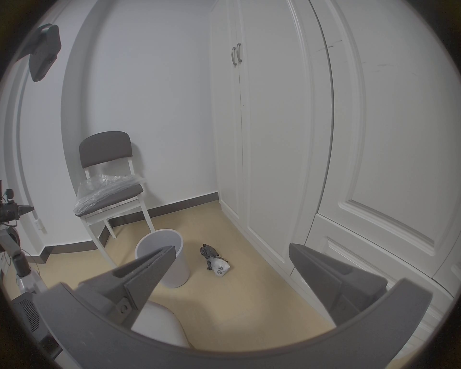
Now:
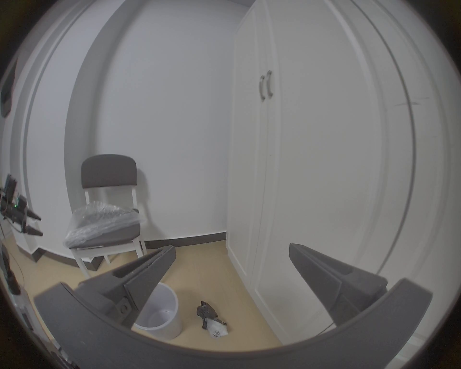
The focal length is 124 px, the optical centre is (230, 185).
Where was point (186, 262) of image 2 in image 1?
[186, 221]
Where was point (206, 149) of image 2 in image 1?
[191, 117]
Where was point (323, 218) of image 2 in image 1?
[282, 136]
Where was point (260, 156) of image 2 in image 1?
[236, 109]
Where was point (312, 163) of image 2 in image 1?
[270, 102]
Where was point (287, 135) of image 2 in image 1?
[253, 88]
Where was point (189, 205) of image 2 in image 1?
[181, 169]
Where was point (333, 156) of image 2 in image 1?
[282, 93]
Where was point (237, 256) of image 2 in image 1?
[230, 205]
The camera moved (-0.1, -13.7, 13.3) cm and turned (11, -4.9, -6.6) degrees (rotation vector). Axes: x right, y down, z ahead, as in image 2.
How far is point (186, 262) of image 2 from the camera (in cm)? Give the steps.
Same point in image 1: (186, 221)
Lens distortion: too large to triangulate
Depth by eye ≈ 83.1 cm
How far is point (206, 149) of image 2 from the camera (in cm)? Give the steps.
Same point in image 1: (191, 117)
Lens distortion: too large to triangulate
Depth by eye ≈ 93.4 cm
